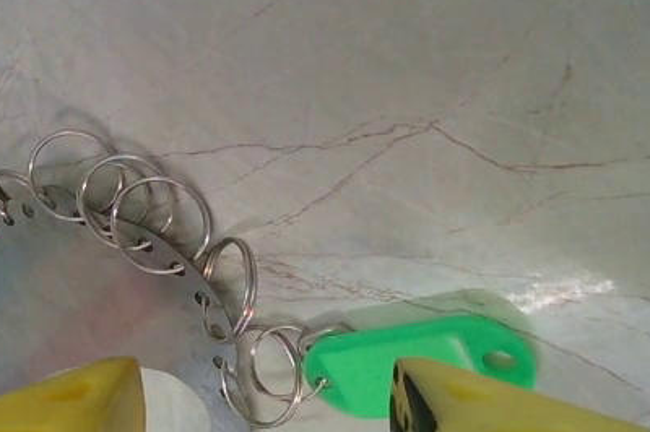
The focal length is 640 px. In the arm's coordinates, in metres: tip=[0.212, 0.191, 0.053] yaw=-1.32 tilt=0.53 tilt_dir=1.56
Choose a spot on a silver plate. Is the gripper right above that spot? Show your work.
Silver plate: pixel (41, 301)
Going straight down, the gripper lands at: (371, 263)
Offset right in the picture ≈ -0.101 m
Offset up in the picture ≈ -0.038 m
Picture right, in the arm's axes = (cos(yaw), sin(yaw)) = (cos(-1.32), sin(-1.32)) = (0.248, -0.969)
Picture up, in the arm's axes = (-sin(yaw), cos(yaw)) = (0.969, 0.248)
Move = offset right × picture right + offset up × picture up = -0.101 × (0.248, -0.969) + (-0.038) × (0.969, 0.248) = (-0.062, 0.088) m
New position = tip + move = (0.212, 0.191) + (-0.062, 0.088) = (0.150, 0.279) m
Distance to move = √((-0.062)² + 0.088²) = 0.108 m
Lined up (within 0.02 m)? 0.108 ≥ 0.02, so no
